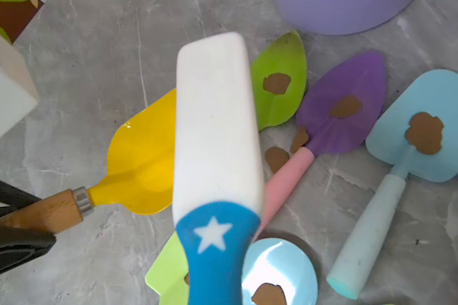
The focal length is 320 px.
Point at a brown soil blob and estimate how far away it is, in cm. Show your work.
Position in the image: (425, 133)
Edges: (419, 151), (432, 116)
Span in the image = √((432 - 419)² + (151 - 116)²) = 37 px
True span ≈ 3.1 cm
Depth = focal length · true span / span in the image = 320 · 3.1 / 37 = 26.8 cm
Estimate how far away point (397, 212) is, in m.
0.272
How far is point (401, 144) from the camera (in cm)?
28.7
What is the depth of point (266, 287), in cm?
27.9
